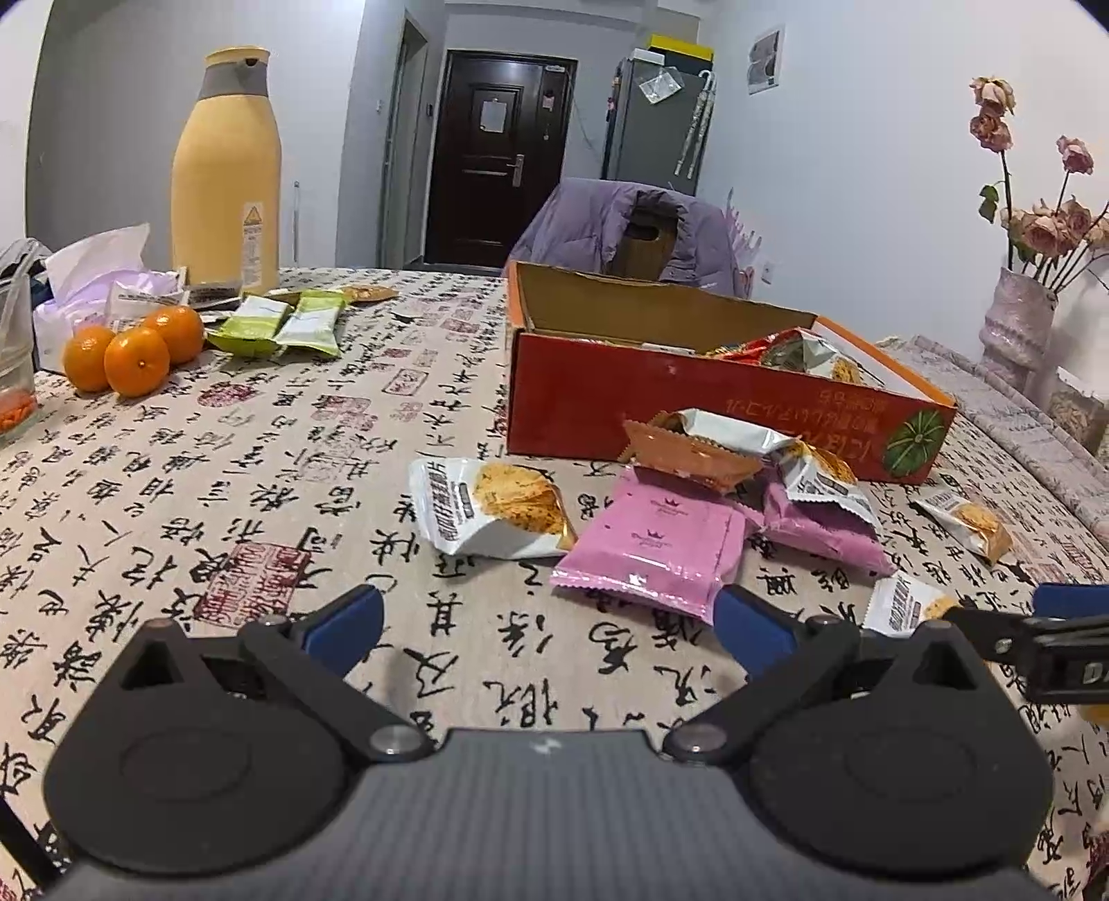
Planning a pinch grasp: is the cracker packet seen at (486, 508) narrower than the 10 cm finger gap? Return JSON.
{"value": true}
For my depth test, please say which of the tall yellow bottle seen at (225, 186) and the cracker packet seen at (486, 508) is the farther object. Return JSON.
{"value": "tall yellow bottle"}
